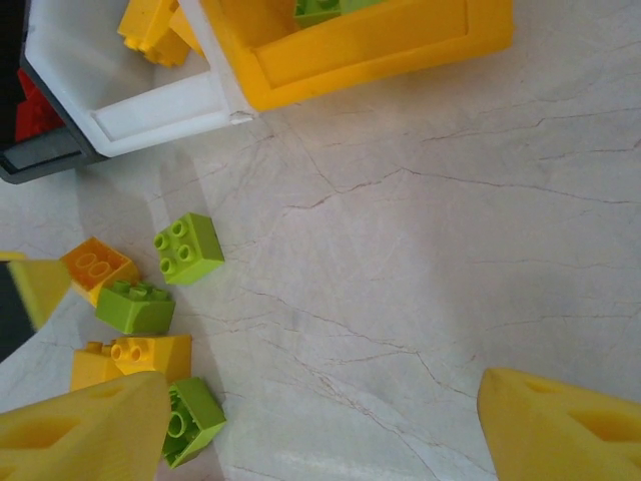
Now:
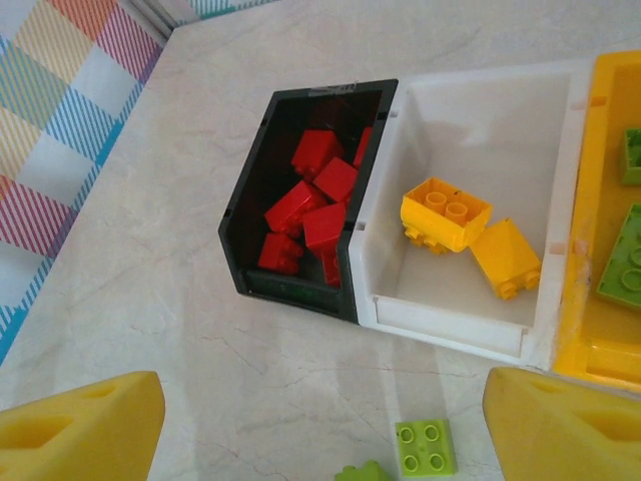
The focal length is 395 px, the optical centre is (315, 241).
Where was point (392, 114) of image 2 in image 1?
out of view
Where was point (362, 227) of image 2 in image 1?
[33, 30]
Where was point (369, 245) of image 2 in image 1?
[51, 48]
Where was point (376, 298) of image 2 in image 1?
[94, 113]
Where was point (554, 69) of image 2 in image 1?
out of view
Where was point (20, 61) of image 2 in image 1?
out of view
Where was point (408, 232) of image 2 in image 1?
[128, 41]
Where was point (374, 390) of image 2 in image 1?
[150, 223]
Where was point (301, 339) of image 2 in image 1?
[87, 207]
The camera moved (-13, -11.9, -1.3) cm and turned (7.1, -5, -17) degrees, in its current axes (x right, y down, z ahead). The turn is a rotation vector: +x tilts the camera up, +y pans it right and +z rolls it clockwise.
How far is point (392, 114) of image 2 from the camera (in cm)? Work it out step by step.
In image 1: out of view, so can't triangulate
Depth: about 28.3 cm
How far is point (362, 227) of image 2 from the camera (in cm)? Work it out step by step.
In image 1: (33, 30)
Lens distortion: small
Corrected for the turn = (33, 30) rotated by (-7.1, 5, 17) degrees = (155, 38)
Shift in x = 155 - 362 = -207 px
Pixels from centre = 155 - 315 = -160 px
Depth = (focal length * move right - pixels from centre * move ahead) / shift = (395 * (-13) - (-160) * (-1.3)) / (-207) = (-5135 - 208) / (-207) = -5343 / (-207) = 25.8 cm
